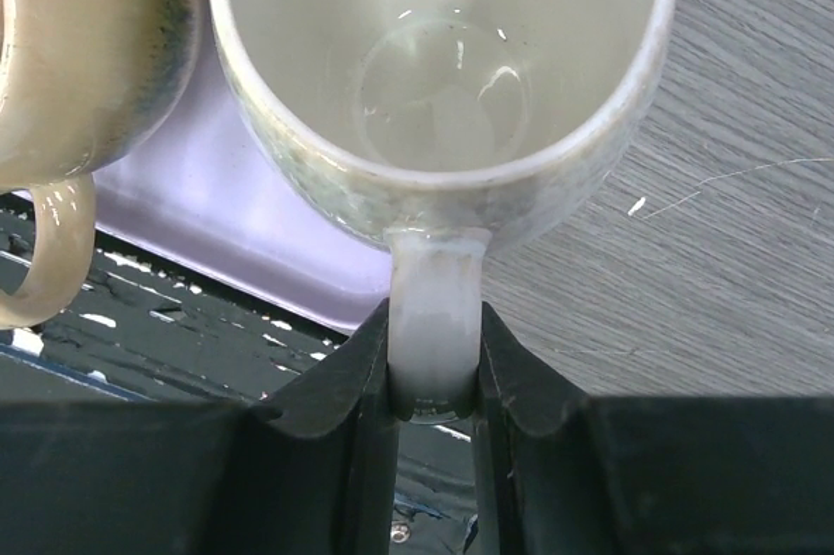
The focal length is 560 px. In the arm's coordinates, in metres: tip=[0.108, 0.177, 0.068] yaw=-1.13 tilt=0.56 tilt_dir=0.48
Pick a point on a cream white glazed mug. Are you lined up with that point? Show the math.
Cream white glazed mug: pixel (443, 64)
Spot straight below the gripper: (435, 312)
Offset right in the picture: about 0.002 m
Offset up in the picture: about 0.063 m
Picture right, in the arm's axes = (cos(yaw), sin(yaw)) = (cos(-1.13), sin(-1.13)) = (0.427, -0.904)
Picture up, in the arm's axes = (-sin(yaw), cos(yaw)) = (0.904, 0.427)
Move = offset right * picture right + offset up * picture up = 0.002 * (0.427, -0.904) + 0.063 * (0.904, 0.427) = (0.058, 0.025) m
Target = tip + move = (0.108, 0.177) + (0.058, 0.025) = (0.166, 0.202) m
Distance to move = sqrt(0.058^2 + 0.025^2) = 0.063 m
Lined up (within 0.02 m)? 0.063 >= 0.02, so no
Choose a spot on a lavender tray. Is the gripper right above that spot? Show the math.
Lavender tray: pixel (199, 197)
Spot straight below the gripper: (435, 312)
Offset right in the picture: about -0.088 m
Offset up in the picture: about 0.018 m
Picture right, in the arm's axes = (cos(yaw), sin(yaw)) = (cos(-1.13), sin(-1.13)) = (0.427, -0.904)
Picture up, in the arm's axes = (-sin(yaw), cos(yaw)) = (0.904, 0.427)
Move = offset right * picture right + offset up * picture up = -0.088 * (0.427, -0.904) + 0.018 * (0.904, 0.427) = (-0.021, 0.087) m
Target = tip + move = (0.108, 0.177) + (-0.021, 0.087) = (0.087, 0.264) m
Distance to move = sqrt((-0.021)^2 + 0.087^2) = 0.089 m
Lined up (within 0.02 m)? 0.089 >= 0.02, so no
